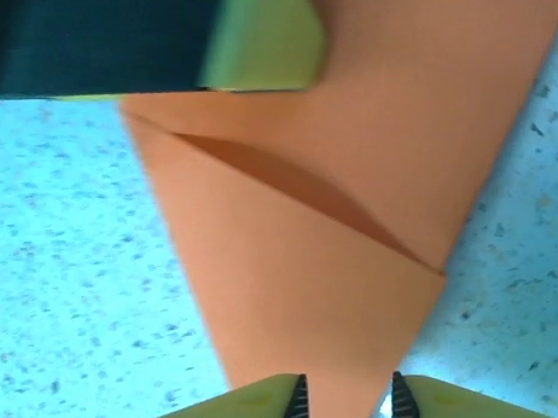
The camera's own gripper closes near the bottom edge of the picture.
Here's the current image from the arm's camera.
* **the paper plane at <354, 169> forward distance from tips along the gripper's axis:** 6.1 centimeters
* **left-right and up-down from the gripper's centerline to the paper plane at <354, 169>:** right: 0.1 centimeters; up: 2.5 centimeters
